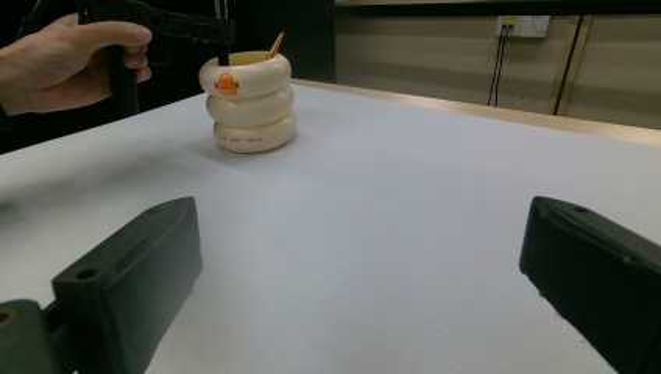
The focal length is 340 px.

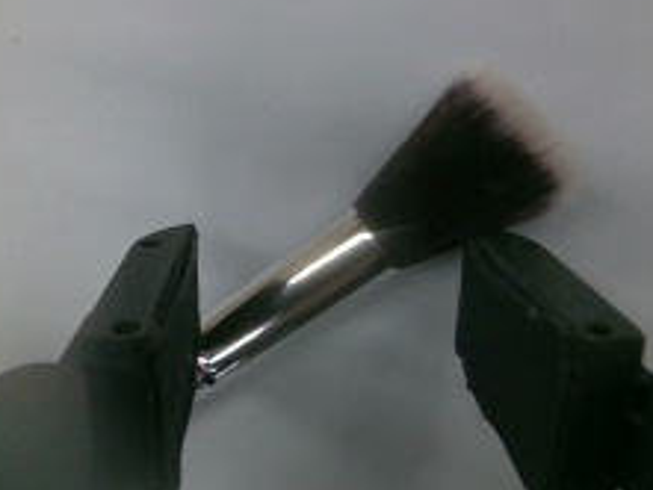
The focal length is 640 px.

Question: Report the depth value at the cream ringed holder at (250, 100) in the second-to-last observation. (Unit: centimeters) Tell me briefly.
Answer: Somewhere near 36 centimetres.

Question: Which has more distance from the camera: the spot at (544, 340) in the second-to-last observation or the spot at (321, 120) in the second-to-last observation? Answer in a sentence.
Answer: It's the spot at (321, 120) in the second-to-last observation.

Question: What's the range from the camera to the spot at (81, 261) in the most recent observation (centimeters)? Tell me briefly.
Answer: 12 centimetres from the camera.

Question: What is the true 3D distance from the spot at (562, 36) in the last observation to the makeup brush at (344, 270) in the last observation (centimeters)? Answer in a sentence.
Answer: That's roughly 5 centimetres.

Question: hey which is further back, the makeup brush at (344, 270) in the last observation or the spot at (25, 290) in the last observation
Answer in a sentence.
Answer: The spot at (25, 290) in the last observation is the more distant one.

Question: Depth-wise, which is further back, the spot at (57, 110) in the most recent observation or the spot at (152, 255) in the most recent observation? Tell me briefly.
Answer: Probably the spot at (57, 110) in the most recent observation.

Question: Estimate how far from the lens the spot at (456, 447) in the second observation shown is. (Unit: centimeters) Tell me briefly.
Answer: Estimated at 12 centimetres.

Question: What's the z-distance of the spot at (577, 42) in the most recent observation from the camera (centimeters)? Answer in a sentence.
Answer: I'd estimate 11 centimetres.

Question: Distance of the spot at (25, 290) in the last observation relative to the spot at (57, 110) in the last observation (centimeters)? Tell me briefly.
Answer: Roughly 4 centimetres.

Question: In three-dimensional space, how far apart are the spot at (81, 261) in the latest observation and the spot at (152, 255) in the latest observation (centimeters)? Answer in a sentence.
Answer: I get 4 centimetres.

